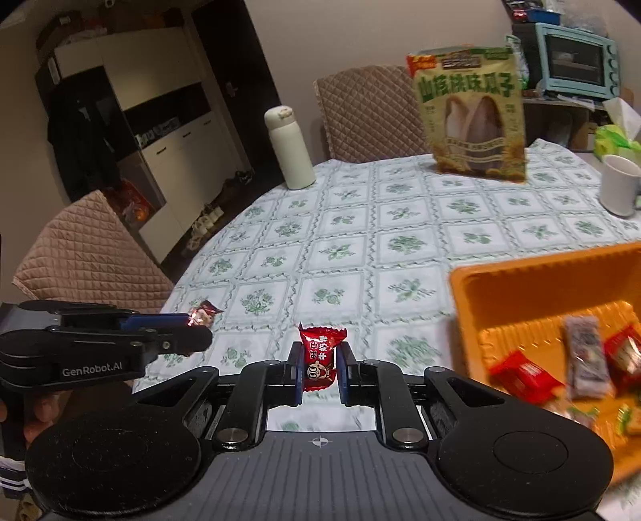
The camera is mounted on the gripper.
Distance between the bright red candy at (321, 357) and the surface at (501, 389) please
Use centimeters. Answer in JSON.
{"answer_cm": 18.6}

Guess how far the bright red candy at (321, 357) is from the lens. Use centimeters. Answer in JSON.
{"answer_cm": 12.9}

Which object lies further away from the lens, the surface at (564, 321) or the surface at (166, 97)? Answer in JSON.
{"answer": "surface at (166, 97)"}

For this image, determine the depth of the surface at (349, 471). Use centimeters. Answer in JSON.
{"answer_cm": 4.7}

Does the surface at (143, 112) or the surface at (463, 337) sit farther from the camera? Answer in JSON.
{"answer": "surface at (143, 112)"}

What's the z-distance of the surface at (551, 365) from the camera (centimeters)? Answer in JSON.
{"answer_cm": 20.9}

